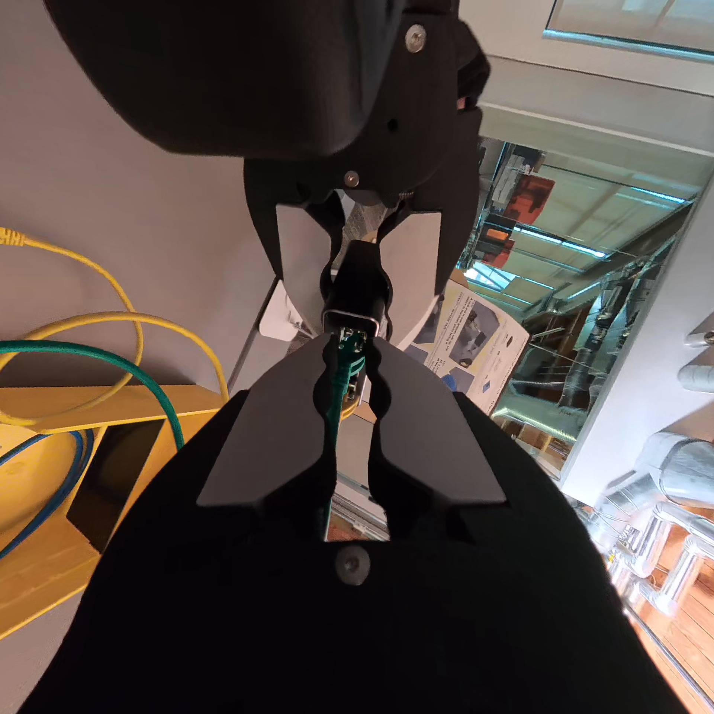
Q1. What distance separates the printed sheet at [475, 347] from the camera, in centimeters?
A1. About 60.2 cm from the camera.

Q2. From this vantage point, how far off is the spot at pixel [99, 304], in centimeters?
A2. 32.0 cm or so.

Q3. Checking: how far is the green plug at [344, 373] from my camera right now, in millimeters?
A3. 133 mm or so.

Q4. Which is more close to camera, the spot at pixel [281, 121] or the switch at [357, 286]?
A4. The spot at pixel [281, 121] is closer to the camera.

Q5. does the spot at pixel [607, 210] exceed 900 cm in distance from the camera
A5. no

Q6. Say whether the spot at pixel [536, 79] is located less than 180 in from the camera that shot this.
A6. yes

